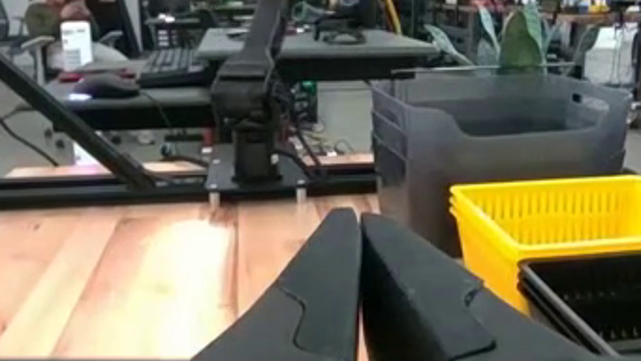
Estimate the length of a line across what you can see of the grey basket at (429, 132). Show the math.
Real size: about 23.2 cm
Opposite edges: (377, 166), (623, 162)
Size in pixels = sqrt((623 - 377)^2 + (166 - 162)^2) = 246 px
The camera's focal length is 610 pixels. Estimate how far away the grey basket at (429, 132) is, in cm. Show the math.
Distance from the camera = focal length * real size / size in pixels = 610 * 23.2 / 246 = 57.5 cm
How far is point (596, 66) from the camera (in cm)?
412.3
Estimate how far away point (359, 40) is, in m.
1.239
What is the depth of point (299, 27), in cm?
150.4
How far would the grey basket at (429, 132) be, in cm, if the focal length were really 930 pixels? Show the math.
Distance from the camera = focal length * real size / size in pixels = 930 * 23.2 / 246 = 87.7 cm
